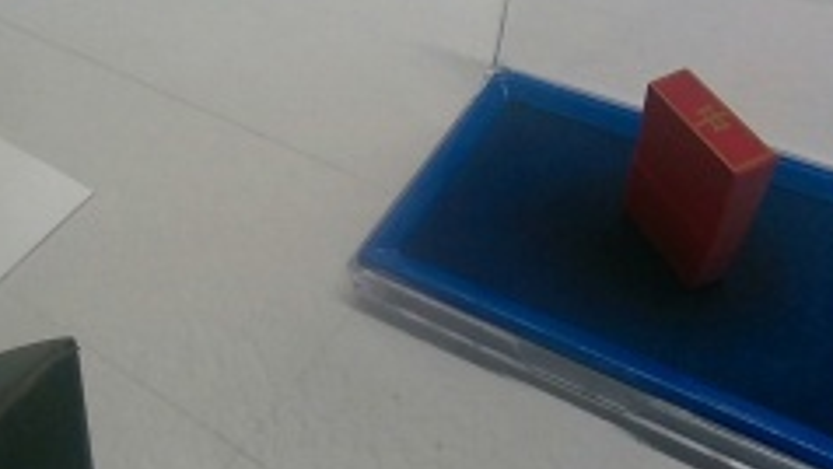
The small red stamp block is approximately 34 millimetres in width.
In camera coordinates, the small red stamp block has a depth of 170 millimetres.
